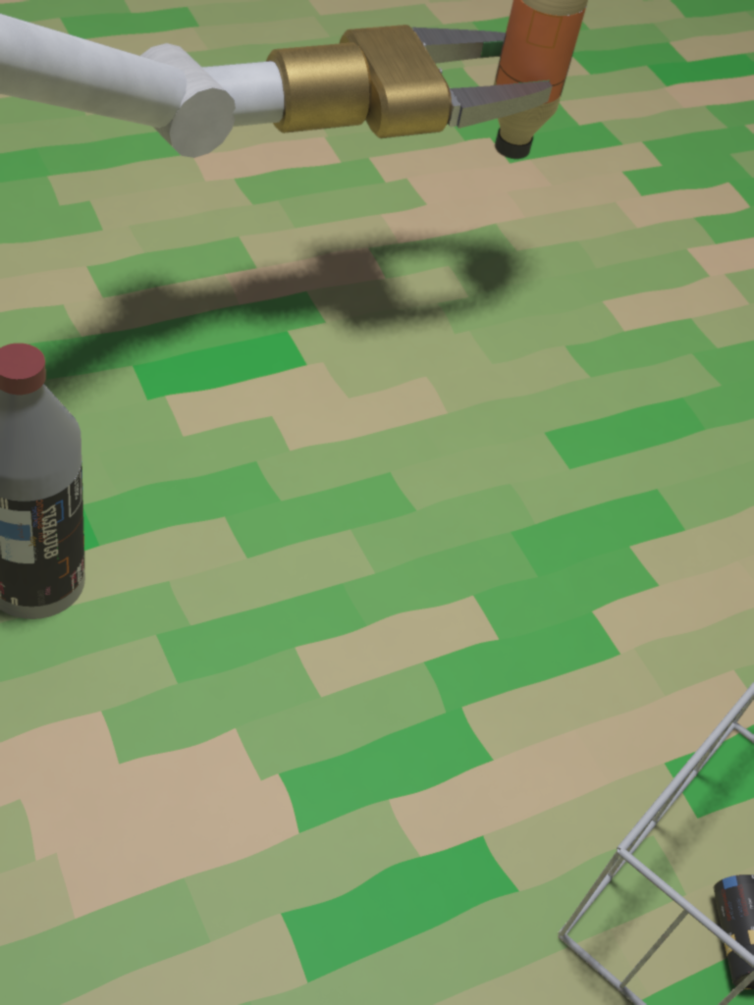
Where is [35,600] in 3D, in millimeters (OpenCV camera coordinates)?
(-232, 66, 865)

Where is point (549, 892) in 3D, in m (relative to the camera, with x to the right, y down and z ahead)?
(0.110, 0.249, 0.812)

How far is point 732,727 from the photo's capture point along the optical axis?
90.9 cm

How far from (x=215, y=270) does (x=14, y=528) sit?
0.415 m

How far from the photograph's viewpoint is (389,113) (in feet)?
3.004

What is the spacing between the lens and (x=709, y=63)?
152.1cm

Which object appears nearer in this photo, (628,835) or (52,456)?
(628,835)

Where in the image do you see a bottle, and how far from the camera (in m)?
(536,59), 0.958 m

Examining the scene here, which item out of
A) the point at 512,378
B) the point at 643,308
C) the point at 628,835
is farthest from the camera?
the point at 643,308

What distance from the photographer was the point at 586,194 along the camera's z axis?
1309 millimetres

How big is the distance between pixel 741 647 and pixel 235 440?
0.424m

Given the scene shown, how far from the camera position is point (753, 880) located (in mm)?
803

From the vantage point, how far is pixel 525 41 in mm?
951

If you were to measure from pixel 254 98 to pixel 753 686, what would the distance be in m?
0.525

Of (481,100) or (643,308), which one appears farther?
(643,308)

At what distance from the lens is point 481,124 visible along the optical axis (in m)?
1.362

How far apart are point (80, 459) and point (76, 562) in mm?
94

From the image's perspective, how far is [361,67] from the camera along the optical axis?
0.919 metres
